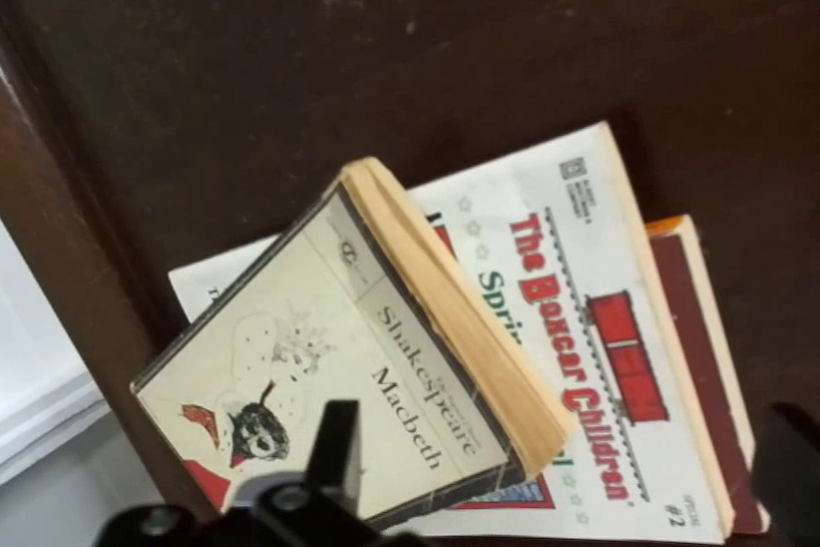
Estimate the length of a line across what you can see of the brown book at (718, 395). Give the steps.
Actual size ≈ 10.2 cm
Edge pixels: (668, 218), (758, 534)
Size in the image = √((758 - 668)² + (534 - 218)²) = 329 px
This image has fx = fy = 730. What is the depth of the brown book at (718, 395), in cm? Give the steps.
Distance from the camera = focal length · actual size / size in the image = 730 · 10.2 / 329 = 22.6 cm
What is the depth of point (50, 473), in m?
1.360
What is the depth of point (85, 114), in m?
0.318
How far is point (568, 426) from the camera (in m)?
0.229
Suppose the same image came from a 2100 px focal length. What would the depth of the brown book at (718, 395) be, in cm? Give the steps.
Distance from the camera = focal length · actual size / size in the image = 2100 · 10.2 / 329 = 65.1 cm
